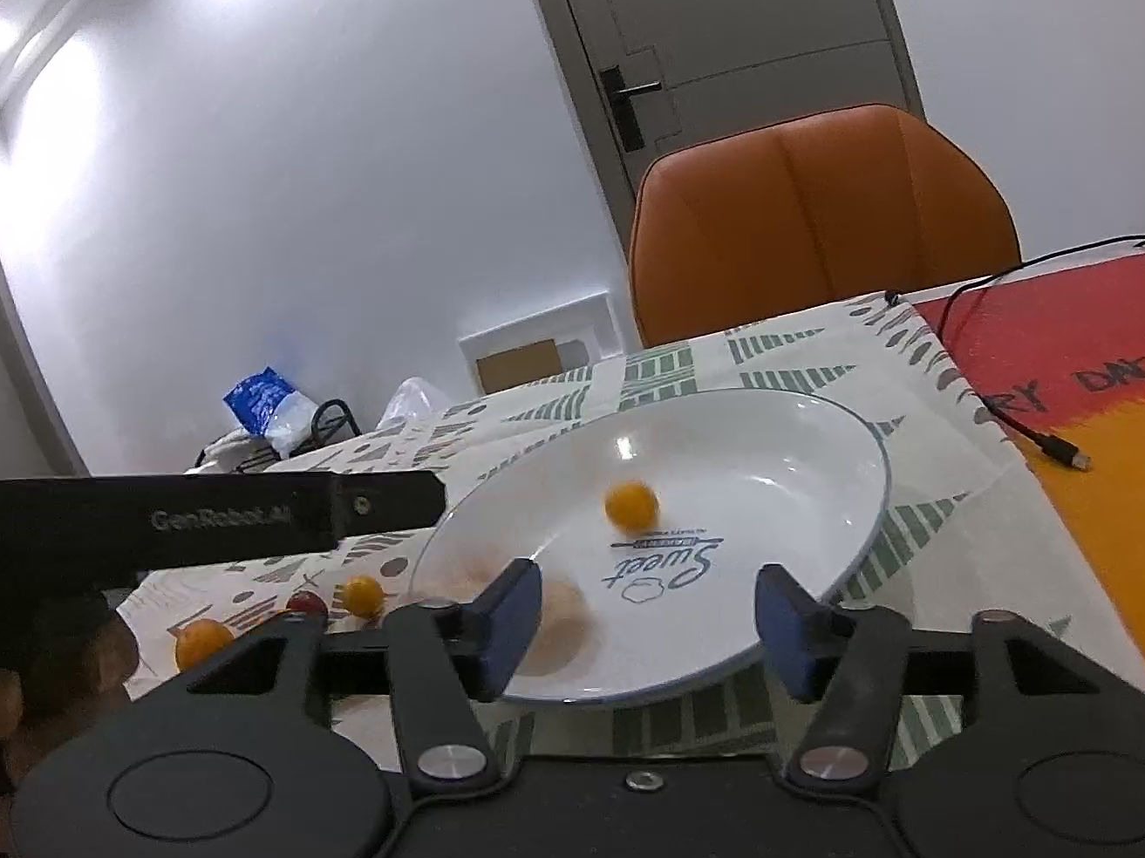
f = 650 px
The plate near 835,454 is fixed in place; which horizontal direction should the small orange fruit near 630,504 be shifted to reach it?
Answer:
Right.
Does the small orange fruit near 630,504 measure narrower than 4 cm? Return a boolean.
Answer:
True
